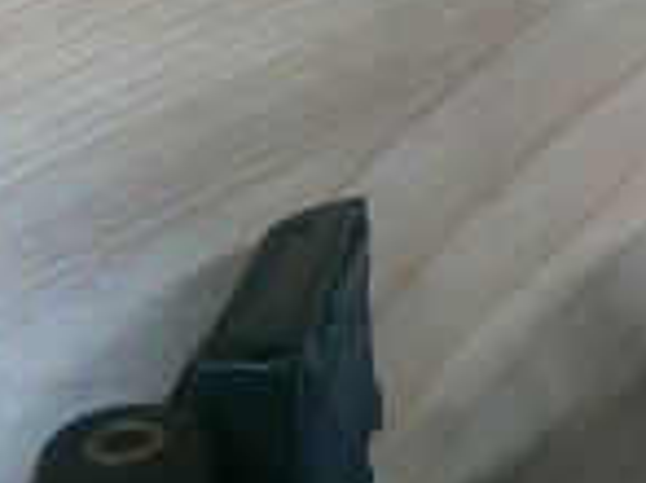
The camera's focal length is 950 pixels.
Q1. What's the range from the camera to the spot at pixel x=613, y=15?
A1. Roughly 4.9 in from the viewpoint.

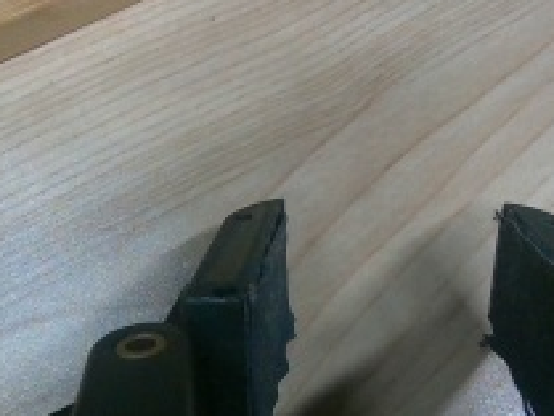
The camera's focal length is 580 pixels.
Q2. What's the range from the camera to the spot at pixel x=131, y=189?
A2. Roughly 4.6 in from the viewpoint.

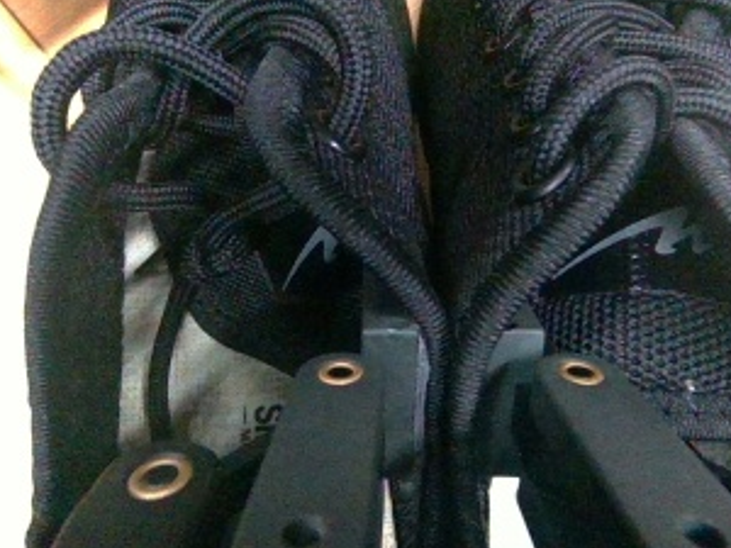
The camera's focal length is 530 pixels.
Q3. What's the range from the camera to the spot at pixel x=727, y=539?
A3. Roughly 1.8 in from the viewpoint.

